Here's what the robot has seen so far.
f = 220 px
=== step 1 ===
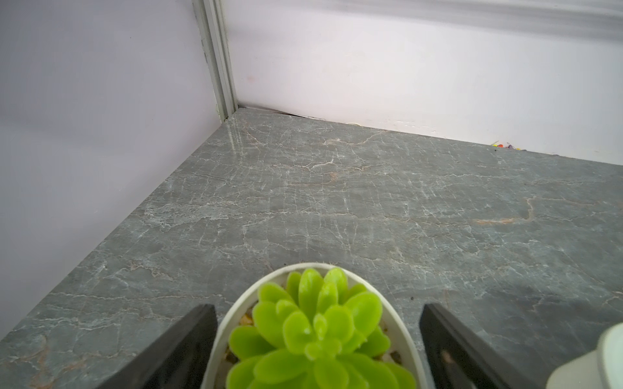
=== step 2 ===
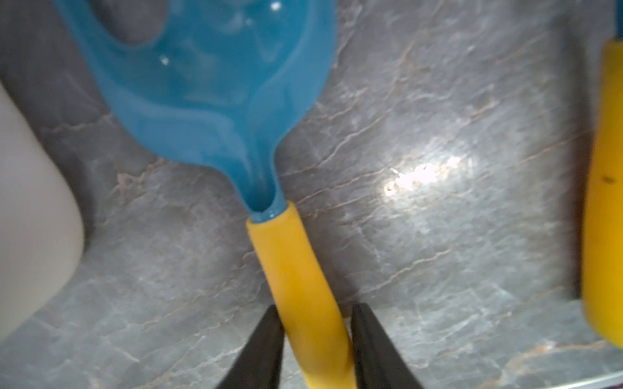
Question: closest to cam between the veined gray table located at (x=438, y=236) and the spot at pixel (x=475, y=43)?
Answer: The spot at pixel (x=475, y=43).

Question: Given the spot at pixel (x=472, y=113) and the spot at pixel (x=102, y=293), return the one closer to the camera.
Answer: The spot at pixel (x=472, y=113).

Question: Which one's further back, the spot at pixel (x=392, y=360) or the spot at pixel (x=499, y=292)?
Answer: The spot at pixel (x=499, y=292).

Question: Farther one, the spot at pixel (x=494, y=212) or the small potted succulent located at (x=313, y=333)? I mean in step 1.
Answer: The spot at pixel (x=494, y=212).

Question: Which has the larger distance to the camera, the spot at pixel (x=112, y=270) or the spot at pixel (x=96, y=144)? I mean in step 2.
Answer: The spot at pixel (x=112, y=270).

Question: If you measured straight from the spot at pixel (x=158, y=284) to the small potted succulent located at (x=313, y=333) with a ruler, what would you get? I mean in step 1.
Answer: 19.3 cm.

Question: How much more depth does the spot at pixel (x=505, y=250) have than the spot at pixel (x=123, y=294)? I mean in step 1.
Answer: 5.0 cm.

